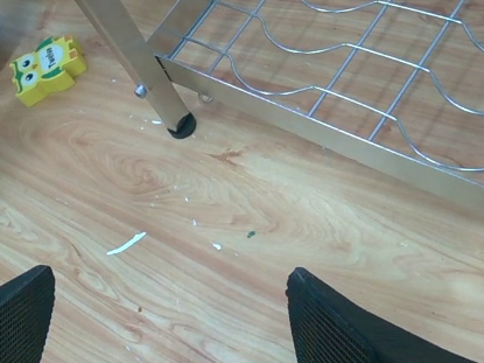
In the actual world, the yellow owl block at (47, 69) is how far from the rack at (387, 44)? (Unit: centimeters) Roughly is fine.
About 29 centimetres.
